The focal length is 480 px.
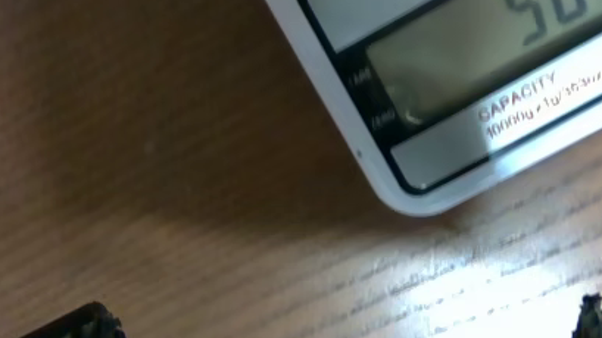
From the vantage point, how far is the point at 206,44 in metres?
0.125

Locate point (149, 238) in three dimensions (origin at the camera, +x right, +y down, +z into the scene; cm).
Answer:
(-4.2, 1.9, 13.7)

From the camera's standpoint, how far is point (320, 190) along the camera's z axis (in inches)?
5.11

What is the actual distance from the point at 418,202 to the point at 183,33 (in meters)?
0.073

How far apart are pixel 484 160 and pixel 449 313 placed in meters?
0.051

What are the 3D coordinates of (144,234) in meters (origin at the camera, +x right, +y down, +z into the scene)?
(-0.043, 0.018, 0.137)

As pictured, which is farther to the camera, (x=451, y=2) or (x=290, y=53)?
(x=290, y=53)

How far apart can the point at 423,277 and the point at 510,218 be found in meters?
0.029

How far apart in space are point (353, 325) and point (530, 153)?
6.9 cm

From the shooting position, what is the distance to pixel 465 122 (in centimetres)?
10.5

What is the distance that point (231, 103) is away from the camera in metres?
0.128

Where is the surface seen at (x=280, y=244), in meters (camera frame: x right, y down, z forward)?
(-0.005, 0.021, 0.134)

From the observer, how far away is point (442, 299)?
13.2 cm

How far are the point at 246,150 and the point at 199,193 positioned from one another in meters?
0.018

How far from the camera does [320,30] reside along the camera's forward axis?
0.329 feet

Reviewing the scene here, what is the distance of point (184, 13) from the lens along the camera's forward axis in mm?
124

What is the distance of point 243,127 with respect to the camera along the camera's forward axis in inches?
5.05

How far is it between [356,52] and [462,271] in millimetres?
70

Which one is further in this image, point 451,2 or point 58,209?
point 58,209

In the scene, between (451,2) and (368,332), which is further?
(368,332)

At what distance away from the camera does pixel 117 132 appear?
5.21 inches
